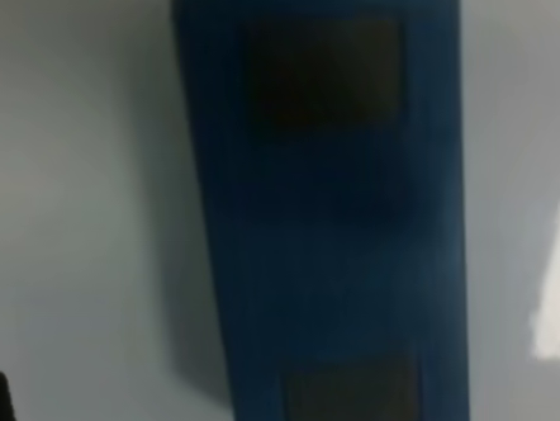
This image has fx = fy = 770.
**Question:** Depth order question: does the spot at pixel (x=554, y=345) come after the spot at pixel (x=302, y=122) going away from the camera? Write 1 for yes and 0 for no.
**Answer:** 1

**Question:** how about the spot at pixel (x=13, y=51), is it farther than 30 centimetres from the camera
Write 1 for yes and 0 for no.
**Answer:** 0

**Question:** How much farther off is the spot at pixel (x=209, y=402) than the spot at pixel (x=316, y=225)?
**Answer:** About 3.5 centimetres.

**Question:** Tell me the distance from the viewpoint to the spot at pixel (x=70, y=370).
**Answer:** About 18.8 centimetres.

**Question:** what is distance of the spot at pixel (x=127, y=80) to the camera
**Answer:** About 17.8 centimetres.

